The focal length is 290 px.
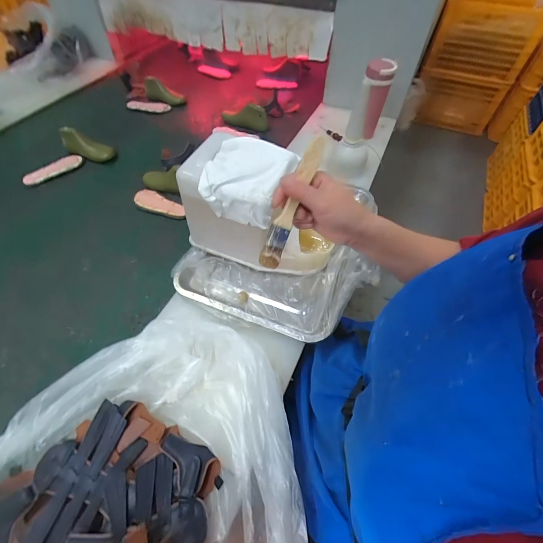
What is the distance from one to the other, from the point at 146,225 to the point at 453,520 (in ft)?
2.269

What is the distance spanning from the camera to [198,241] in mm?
522

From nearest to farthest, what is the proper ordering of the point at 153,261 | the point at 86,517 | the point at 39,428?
the point at 86,517 < the point at 39,428 < the point at 153,261

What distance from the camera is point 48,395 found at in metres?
0.368

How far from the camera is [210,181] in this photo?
403 mm

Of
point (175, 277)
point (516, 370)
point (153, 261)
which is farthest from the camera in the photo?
point (153, 261)

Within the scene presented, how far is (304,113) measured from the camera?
1.004 metres

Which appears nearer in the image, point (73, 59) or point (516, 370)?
point (516, 370)

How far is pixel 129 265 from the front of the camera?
1.997 ft

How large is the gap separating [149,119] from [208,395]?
1.013m

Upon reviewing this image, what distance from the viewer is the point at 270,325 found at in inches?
17.82

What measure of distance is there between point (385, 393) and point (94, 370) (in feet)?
1.226

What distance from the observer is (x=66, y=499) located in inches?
12.82

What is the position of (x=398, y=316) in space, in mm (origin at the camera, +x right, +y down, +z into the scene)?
(119, 43, 268)

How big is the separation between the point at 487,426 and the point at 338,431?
0.764ft

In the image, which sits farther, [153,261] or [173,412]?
[153,261]

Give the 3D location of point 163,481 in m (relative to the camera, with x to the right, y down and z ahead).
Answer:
(-0.129, 0.251, 0.342)

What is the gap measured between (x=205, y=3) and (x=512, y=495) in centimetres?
125.0

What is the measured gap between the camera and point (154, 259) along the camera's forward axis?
60.1 centimetres

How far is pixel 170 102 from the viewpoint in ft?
3.314

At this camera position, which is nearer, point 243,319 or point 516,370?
point 516,370

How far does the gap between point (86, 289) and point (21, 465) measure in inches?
11.98

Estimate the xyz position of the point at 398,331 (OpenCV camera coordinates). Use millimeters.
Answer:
(113, 53, 255)
